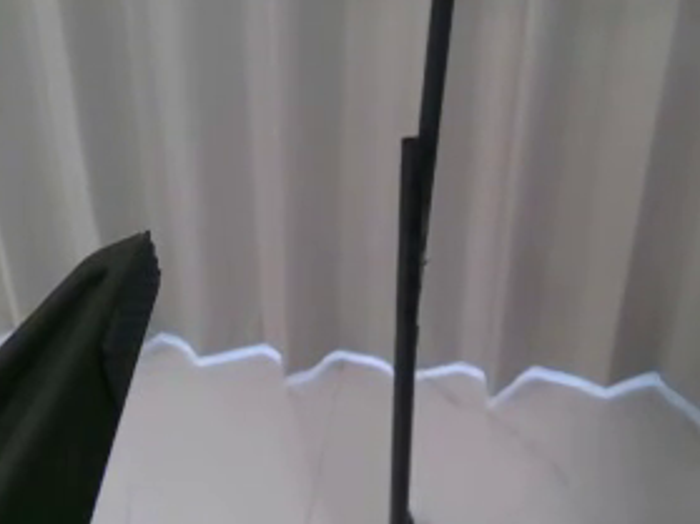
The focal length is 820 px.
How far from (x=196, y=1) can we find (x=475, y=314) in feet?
2.62

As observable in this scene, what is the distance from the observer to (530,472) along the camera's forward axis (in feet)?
4.81

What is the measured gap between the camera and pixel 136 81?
4.937ft

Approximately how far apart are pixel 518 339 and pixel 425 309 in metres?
0.20

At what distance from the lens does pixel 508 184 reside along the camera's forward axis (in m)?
1.49

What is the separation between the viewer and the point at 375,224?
1.59 metres

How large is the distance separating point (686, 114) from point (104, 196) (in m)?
1.08

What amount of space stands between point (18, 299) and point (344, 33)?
2.798 feet

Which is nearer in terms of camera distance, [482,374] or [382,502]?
[382,502]

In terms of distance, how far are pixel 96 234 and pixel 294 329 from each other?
428 millimetres

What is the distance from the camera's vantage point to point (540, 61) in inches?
54.92

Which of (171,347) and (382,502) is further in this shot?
(171,347)

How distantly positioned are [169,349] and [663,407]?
1.03m

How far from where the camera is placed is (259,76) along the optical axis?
1476 millimetres

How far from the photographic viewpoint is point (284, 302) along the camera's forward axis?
165.8 cm

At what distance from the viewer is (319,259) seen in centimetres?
164.4

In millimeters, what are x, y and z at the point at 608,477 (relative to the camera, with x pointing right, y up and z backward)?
(474, -395, -1453)

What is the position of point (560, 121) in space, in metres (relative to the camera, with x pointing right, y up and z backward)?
(0.382, 0.252, -1.452)

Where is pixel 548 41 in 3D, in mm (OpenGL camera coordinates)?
(341, 376, -1381)

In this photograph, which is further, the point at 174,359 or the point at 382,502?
the point at 174,359

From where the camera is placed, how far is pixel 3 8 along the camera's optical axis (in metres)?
1.43
